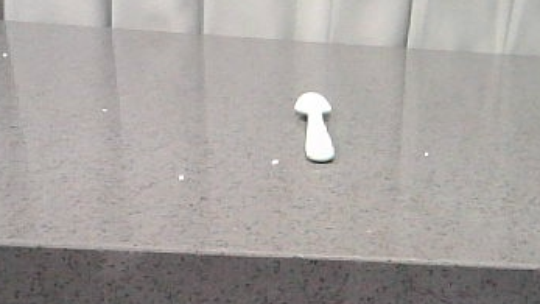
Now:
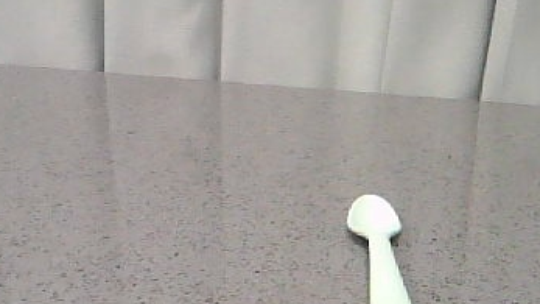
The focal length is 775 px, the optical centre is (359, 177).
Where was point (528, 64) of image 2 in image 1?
[442, 19]
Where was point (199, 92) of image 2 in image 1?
[186, 41]
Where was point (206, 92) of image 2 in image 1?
[191, 41]
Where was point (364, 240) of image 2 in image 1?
[305, 117]
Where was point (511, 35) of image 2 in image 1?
out of view
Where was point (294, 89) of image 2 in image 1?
[261, 40]
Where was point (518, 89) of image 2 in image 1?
[436, 39]
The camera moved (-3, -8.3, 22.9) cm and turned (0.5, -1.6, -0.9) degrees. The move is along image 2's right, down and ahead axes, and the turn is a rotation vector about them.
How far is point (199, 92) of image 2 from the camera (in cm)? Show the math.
Match in image 1: (186, 41)
Lens distortion: small
Without the rotation = (186, 41) rotated by (-0.5, 1.6, 0.9) degrees = (211, 46)
Shift in y = 46 − 92 = -46 px
Pixels from centre = 46 − 177 = -131 px
Depth = (focal length × move down − pixels from centre × move ahead) / shift = (775 × (-8.3) − (-131) × 22.9) / (-46) = (-6432.5 − (-2999.9)) / (-46) = -3432.6 / (-46) = 74.6 cm
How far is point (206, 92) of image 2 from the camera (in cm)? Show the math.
Match in image 1: (191, 41)
Lens distortion: small
Without the rotation = (191, 41) rotated by (-0.5, 1.6, 0.9) degrees = (216, 46)
Shift in y = 46 − 92 = -46 px
Pixels from centre = 46 − 177 = -131 px
Depth = (focal length × move down − pixels from centre × move ahead) / shift = (775 × (-8.3) − (-131) × 22.9) / (-46) = (-6432.5 − (-2999.9)) / (-46) = -3432.6 / (-46) = 74.6 cm
